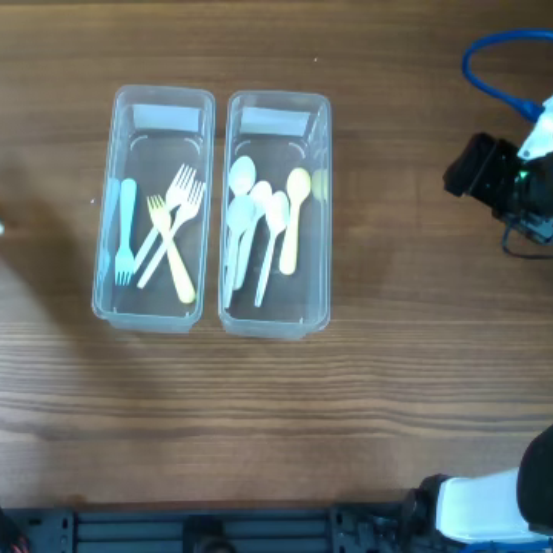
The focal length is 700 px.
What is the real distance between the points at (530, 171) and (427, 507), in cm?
34.4
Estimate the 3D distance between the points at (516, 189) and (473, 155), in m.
0.07
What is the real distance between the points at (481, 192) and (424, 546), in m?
0.37
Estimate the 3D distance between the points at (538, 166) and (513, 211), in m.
0.05
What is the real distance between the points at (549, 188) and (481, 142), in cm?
16.5
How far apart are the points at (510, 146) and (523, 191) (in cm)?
6.5
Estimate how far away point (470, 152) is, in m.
0.73
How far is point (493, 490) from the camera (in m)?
0.58
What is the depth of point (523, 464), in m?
0.50
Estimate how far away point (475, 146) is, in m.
0.73
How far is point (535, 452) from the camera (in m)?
0.49
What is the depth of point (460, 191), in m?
0.74
